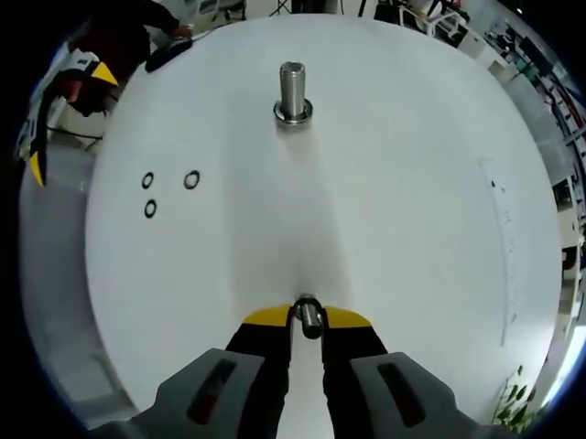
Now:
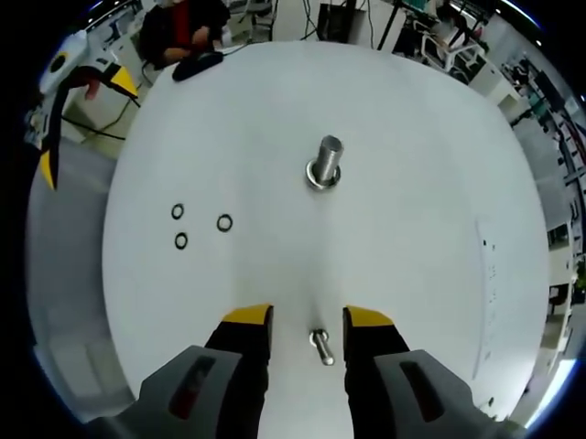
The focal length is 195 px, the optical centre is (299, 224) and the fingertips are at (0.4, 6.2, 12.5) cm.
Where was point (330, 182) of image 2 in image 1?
[302, 116]
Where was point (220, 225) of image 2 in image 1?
[187, 183]
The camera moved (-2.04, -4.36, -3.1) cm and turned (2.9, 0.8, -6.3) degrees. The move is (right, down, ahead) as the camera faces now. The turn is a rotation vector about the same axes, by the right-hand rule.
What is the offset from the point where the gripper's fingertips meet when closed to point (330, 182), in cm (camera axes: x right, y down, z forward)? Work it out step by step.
In image 1: (302, 116)
Lens distortion: too large to triangulate
Depth ≈ 19.0 cm
Right of the camera = (x - centre x) × depth / focal length = (330 - 299) × 19.0 / 195 = 3.0 cm
Down from the camera = (y - centre y) × depth / focal length = (182 - 224) × 19.0 / 195 = -4.1 cm
Offset = (right, down, depth) - fingertips = (3.0, -4.1, 19.0) - (0.4, 6.2, 12.5) = (2.6, -10.3, 6.5) cm
If I closed now, would that point be between the fingertips? no
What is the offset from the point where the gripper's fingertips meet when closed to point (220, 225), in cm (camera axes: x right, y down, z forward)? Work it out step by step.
In image 1: (187, 183)
Lens distortion: too large to triangulate
Depth ≈ 19.1 cm
Right of the camera ≈ -8.3 cm
Down from the camera ≈ 0.2 cm
Offset = (right, down, depth) - fingertips = (-8.3, 0.2, 19.1) - (0.4, 6.2, 12.5) = (-8.7, -6.0, 6.6) cm
If I closed now, would that point be between the fingertips? no
